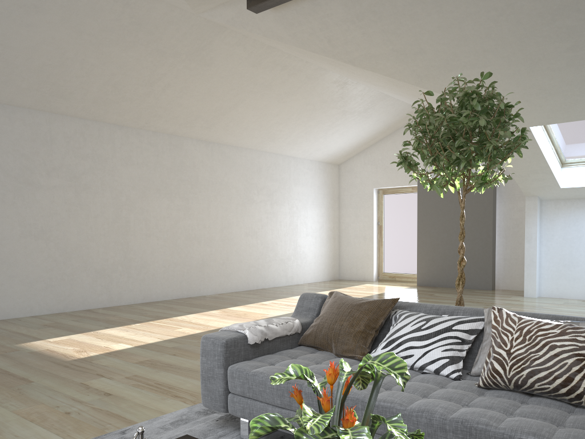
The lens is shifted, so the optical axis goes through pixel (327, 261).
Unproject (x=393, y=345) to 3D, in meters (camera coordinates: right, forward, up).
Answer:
(0.33, 2.55, -0.42)

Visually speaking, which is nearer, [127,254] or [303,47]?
[303,47]

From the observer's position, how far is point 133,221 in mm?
7999

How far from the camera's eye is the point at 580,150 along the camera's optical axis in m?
7.64

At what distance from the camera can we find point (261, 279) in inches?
405

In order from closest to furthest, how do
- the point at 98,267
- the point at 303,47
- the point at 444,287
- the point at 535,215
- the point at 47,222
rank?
the point at 303,47
the point at 47,222
the point at 98,267
the point at 535,215
the point at 444,287

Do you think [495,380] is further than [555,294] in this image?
No

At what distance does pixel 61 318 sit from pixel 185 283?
2406 millimetres

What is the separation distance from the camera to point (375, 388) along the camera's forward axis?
1142 mm

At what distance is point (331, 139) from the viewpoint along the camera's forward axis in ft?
35.0

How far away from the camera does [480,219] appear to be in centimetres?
985

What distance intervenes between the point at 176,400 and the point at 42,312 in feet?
15.4

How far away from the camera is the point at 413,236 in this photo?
11.3 metres

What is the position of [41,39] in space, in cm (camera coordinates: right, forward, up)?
(-318, 565, 248)

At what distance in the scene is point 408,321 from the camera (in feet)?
8.60

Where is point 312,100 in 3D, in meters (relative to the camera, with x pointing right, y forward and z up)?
(-0.26, 8.83, 2.80)

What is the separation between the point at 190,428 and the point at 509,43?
4.88m

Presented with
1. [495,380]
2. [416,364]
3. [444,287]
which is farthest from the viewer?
[444,287]

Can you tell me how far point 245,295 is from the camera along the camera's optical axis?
9074 mm

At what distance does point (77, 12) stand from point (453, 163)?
15.6 ft

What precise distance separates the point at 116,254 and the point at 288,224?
3.97 m

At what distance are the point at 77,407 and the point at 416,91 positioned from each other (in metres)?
5.78

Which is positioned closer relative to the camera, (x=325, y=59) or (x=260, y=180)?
(x=325, y=59)
